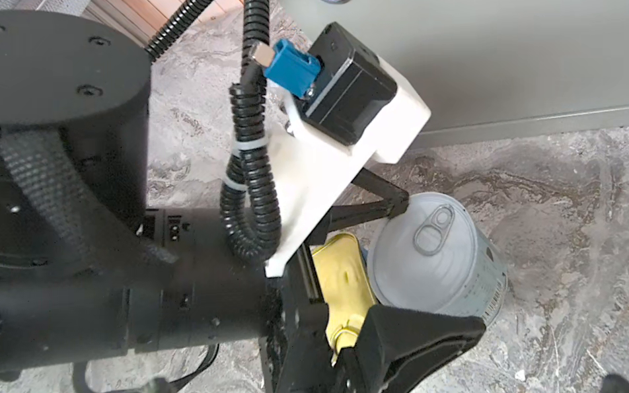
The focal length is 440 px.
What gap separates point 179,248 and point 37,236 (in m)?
0.052

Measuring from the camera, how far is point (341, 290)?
1.030ft

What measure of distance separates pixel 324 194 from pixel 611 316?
19.6cm

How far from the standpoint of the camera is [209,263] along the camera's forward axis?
0.192 m

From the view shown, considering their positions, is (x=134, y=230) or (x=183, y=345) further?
(x=183, y=345)

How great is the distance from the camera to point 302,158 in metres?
0.171

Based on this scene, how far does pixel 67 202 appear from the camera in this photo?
0.130 meters

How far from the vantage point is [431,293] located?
0.845 feet

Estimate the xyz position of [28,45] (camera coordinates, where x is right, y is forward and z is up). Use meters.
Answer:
(-0.082, 0.141, 0.043)

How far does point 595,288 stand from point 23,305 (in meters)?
0.283

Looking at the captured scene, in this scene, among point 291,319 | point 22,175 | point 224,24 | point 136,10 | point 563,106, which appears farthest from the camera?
point 136,10

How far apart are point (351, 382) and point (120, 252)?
3.75 inches

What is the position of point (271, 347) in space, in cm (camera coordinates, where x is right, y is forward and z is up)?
(-1.7, 21.4, -6.3)

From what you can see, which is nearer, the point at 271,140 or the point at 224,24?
the point at 271,140

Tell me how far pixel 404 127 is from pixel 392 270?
132mm

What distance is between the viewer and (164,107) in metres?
0.733

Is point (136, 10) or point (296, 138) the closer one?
point (296, 138)

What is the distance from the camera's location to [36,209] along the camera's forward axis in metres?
0.138

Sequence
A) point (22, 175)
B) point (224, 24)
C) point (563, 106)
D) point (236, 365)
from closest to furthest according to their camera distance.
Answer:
point (22, 175)
point (563, 106)
point (236, 365)
point (224, 24)

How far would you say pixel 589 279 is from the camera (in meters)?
0.259

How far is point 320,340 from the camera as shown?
18.2cm

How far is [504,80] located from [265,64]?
0.192m

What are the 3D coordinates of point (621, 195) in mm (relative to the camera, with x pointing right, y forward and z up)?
(201, 265, 0)
